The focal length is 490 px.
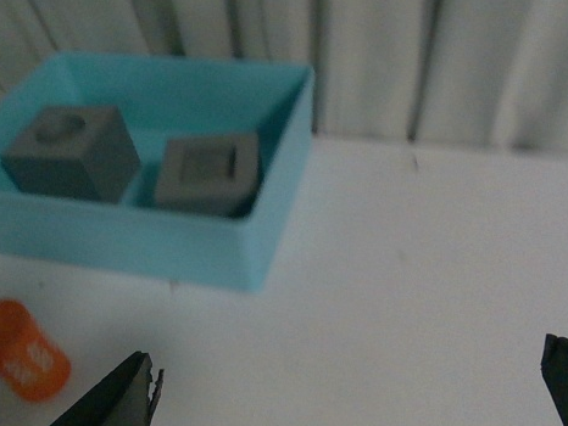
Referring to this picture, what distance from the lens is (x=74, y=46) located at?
1.904ft

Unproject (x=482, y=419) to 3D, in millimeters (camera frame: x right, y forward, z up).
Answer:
(142, 334, -148)

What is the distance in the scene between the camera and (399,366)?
14.45 inches

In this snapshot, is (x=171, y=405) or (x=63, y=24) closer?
(x=171, y=405)

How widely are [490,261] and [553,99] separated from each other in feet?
0.73

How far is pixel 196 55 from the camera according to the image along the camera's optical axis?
1.815 feet

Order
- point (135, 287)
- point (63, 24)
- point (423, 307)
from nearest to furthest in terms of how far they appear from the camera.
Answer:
point (423, 307), point (135, 287), point (63, 24)

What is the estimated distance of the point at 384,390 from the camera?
35.5 centimetres

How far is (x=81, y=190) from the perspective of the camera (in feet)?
1.57

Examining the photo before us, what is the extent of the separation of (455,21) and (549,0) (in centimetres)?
8.2

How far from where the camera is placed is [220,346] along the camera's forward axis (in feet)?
1.29

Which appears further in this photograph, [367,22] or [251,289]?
[367,22]

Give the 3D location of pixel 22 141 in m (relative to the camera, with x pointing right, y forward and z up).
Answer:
(-0.248, 0.466, 0.067)

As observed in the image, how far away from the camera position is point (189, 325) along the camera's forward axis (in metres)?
0.41

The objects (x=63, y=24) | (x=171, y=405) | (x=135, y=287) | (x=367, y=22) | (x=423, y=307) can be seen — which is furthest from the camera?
(x=63, y=24)

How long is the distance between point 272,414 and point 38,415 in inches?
7.18

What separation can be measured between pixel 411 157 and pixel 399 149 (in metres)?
0.02

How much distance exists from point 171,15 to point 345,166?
0.24m

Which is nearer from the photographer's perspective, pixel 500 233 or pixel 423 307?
pixel 423 307

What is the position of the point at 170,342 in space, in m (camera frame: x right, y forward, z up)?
(-0.095, 0.400, -0.109)

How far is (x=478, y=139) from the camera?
1.748 feet

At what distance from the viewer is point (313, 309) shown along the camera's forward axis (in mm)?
410

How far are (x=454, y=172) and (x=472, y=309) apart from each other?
16.5cm
